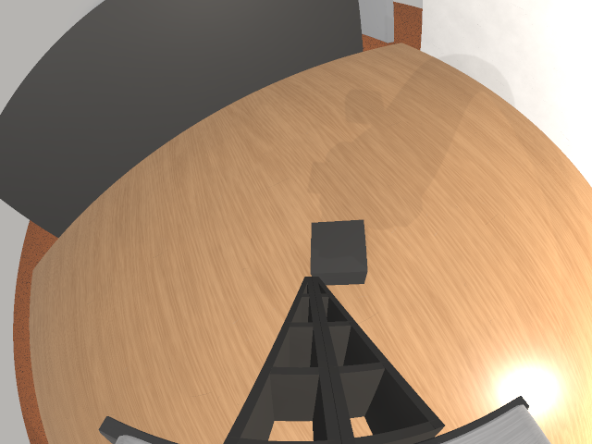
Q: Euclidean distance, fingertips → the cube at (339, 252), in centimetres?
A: 5 centimetres
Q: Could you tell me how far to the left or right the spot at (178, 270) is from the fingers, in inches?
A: 5 inches to the left
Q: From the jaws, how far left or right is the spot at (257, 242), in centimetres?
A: 5 centimetres to the left
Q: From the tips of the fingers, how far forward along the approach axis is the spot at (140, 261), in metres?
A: 0.12 metres
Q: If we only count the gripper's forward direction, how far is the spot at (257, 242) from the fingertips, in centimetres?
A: 11 centimetres
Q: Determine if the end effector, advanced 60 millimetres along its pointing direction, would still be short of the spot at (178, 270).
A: Yes
